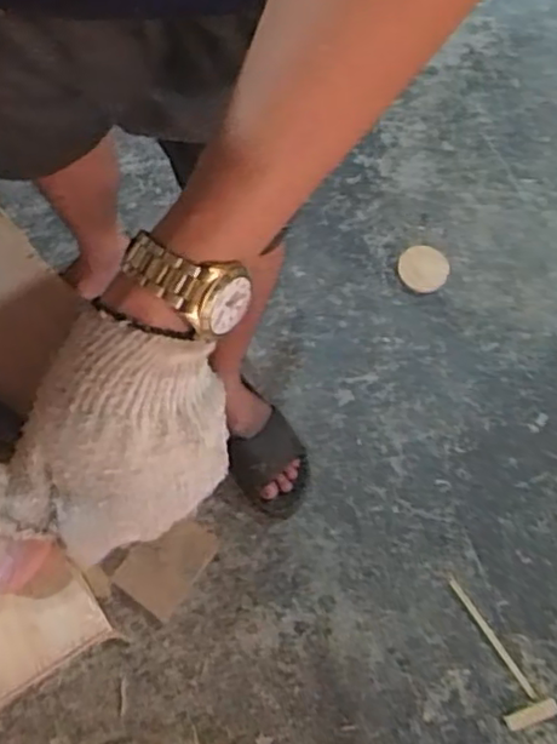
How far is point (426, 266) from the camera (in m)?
1.275
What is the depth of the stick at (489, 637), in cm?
107.9
